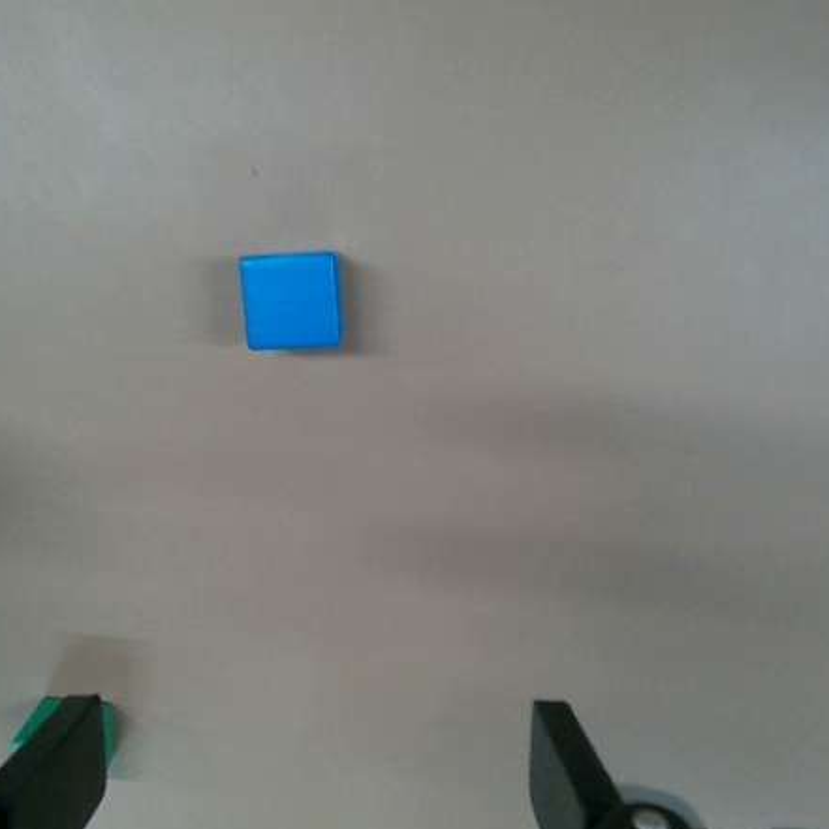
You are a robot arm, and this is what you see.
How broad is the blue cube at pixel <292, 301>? 5.2 centimetres.
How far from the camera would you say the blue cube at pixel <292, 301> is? 38.3 centimetres.
